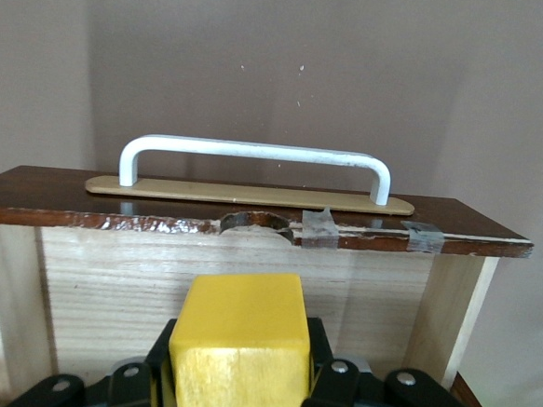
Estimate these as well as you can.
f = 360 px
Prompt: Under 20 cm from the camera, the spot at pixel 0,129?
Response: no

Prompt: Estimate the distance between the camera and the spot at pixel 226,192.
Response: 22.5 cm

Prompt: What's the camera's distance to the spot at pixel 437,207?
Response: 25.7 cm

